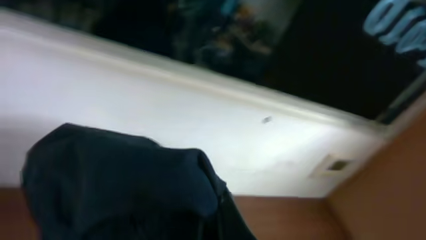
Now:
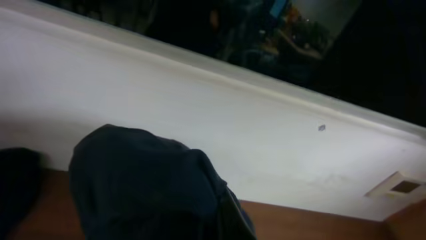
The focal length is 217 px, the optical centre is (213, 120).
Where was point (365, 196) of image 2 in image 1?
[308, 177]
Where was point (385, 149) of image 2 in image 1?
[320, 135]
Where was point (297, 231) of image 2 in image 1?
[253, 215]
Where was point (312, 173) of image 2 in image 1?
[262, 162]
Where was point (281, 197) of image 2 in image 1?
[237, 186]
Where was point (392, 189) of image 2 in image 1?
[327, 169]
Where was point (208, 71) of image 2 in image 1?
[155, 72]
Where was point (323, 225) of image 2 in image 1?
[275, 207]
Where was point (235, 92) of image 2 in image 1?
[185, 91]
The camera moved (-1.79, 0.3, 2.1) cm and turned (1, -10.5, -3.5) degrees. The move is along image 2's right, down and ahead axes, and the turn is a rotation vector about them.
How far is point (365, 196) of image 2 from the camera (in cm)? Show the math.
Match in image 1: (308, 177)
Lens distortion: small
Corrected for the turn = (308, 177) rotated by (-1, 10.5, 3.5) degrees = (356, 195)
Disparity in x = 356 − 365 = -9 px, too small to triangulate
Depth by eye ≈ 72.0 cm
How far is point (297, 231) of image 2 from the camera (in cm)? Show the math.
Match in image 1: (253, 215)
Lens distortion: small
Corrected for the turn = (253, 215) rotated by (-1, 10.5, 3.5) degrees = (290, 228)
Disparity in x = 290 − 297 = -7 px, too small to triangulate
Depth by eye ≈ 67.0 cm
